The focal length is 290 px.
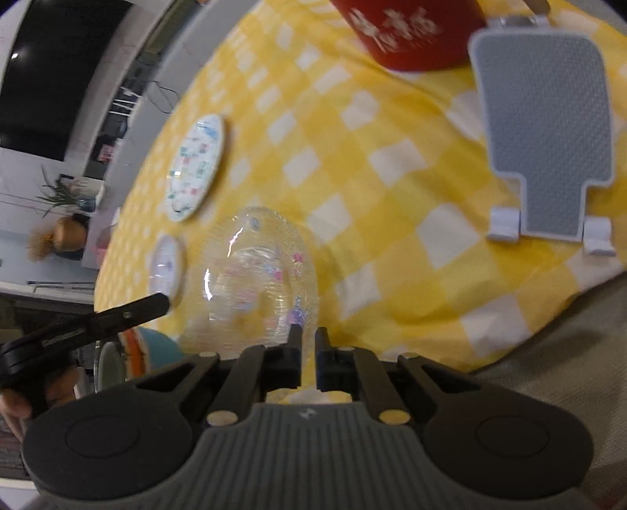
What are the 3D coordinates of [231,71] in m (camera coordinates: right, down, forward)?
(-0.111, -0.272, 0.342)

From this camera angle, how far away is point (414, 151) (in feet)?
0.517

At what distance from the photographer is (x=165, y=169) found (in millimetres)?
435

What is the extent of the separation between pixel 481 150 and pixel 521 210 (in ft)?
0.140

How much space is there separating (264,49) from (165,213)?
0.268 meters

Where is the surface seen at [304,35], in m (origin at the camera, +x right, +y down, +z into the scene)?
(-0.006, -0.231, 0.231)

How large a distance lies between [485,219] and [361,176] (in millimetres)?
85

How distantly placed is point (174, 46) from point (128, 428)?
1.812m

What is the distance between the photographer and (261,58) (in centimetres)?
29.3

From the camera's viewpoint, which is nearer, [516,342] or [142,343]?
[516,342]

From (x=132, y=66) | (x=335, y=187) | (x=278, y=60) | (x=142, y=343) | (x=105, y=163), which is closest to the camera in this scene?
(x=335, y=187)

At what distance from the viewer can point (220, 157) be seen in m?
0.302

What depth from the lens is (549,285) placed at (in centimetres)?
10.1

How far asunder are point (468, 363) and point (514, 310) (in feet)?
0.118

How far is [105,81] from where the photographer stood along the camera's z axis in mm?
1226

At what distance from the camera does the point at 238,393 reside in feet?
0.210

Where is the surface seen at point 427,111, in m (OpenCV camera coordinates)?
(0.072, -0.093, 0.154)

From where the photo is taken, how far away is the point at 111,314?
171mm

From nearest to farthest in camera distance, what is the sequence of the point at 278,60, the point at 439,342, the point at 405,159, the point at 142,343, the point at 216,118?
1. the point at 439,342
2. the point at 405,159
3. the point at 142,343
4. the point at 278,60
5. the point at 216,118

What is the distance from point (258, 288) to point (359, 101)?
0.497 ft

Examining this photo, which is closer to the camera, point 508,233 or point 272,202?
point 508,233

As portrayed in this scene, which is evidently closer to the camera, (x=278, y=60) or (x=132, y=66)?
(x=278, y=60)

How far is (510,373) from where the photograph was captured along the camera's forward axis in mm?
123
